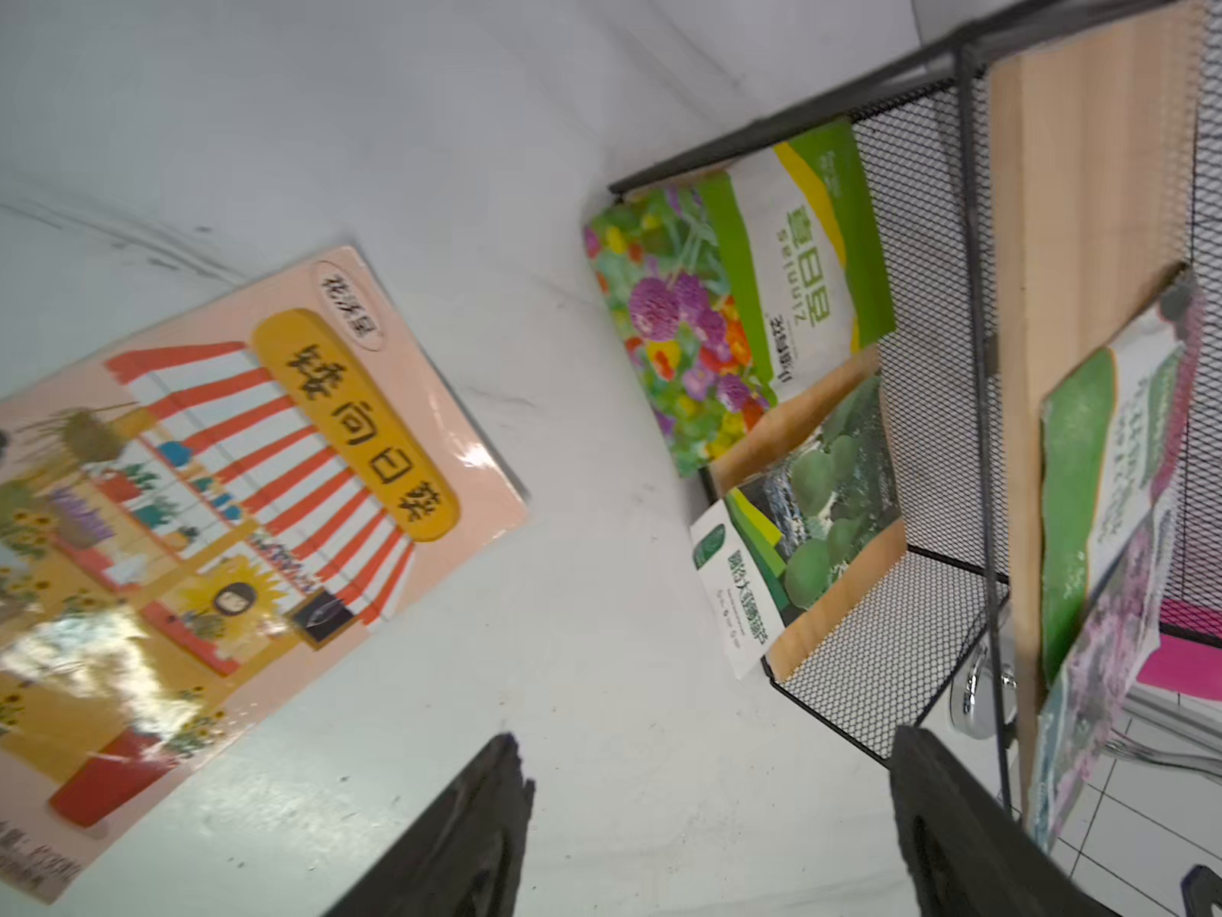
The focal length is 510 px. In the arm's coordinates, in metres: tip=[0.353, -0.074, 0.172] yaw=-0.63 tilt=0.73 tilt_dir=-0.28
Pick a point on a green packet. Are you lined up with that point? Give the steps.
Green packet: at (741, 265)
Where the gripper would land if it went straight down: (442, 517)
Error right in the image ≈ 0.138 m
Error up in the image ≈ 0.097 m
Image right, in the arm's axes = (cos(yaw), sin(yaw)) = (cos(-0.63), sin(-0.63)) = (0.808, -0.589)
Image up, in the arm's axes = (-sin(yaw), cos(yaw)) = (0.589, 0.808)
Move = error right · image right + error up · image up = 0.138 · (0.808, -0.589) + 0.097 · (0.589, 0.808) = (0.169, -0.003) m
Target = tip + move = (0.353, -0.074) + (0.169, -0.003) = (0.522, -0.077) m
Distance to move = √(0.169² + (-0.003)²) = 0.169 m
Lined up (within 0.02 m)? 0.169 ≥ 0.02, so no
